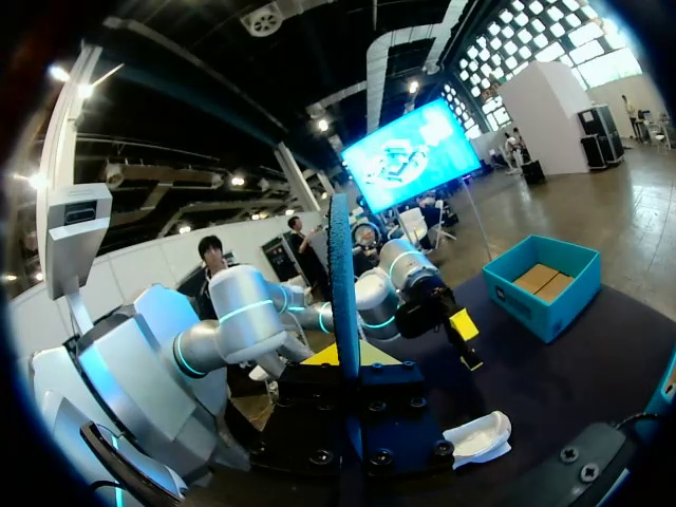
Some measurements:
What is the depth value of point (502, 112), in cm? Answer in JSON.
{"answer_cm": 481.2}
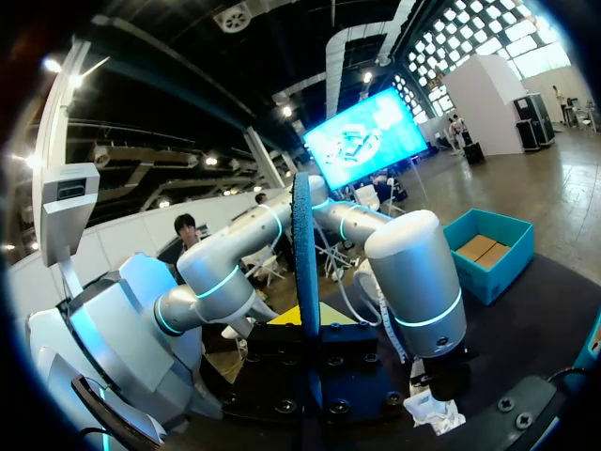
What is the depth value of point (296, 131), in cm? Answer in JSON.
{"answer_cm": 623.5}
